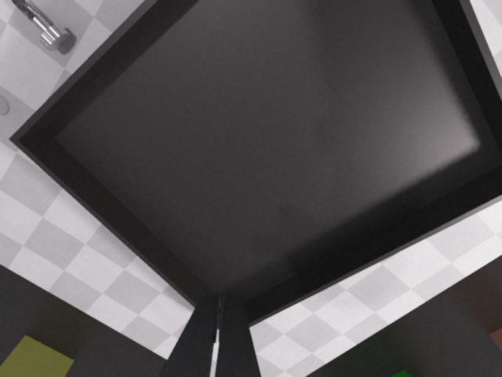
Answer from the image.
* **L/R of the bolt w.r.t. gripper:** Left
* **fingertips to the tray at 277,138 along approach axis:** 17.2 centimetres
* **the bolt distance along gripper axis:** 16.0 centimetres
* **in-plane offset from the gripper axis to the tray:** Right 3.1 centimetres, up 1.3 centimetres
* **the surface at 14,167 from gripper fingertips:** 28.0 centimetres
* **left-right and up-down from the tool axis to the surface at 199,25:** Left 2.9 centimetres, up 9.8 centimetres
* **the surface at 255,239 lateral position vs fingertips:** Right 1.3 centimetres
